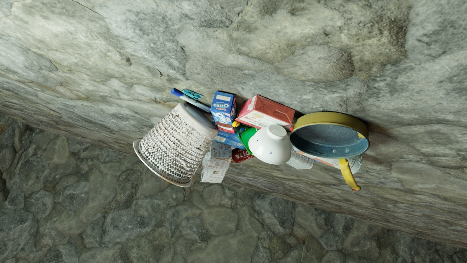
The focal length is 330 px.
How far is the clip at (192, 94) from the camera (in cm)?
93.9
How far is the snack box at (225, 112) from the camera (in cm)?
95.7
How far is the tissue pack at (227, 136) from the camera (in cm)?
113.6
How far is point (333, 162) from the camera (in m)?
0.991
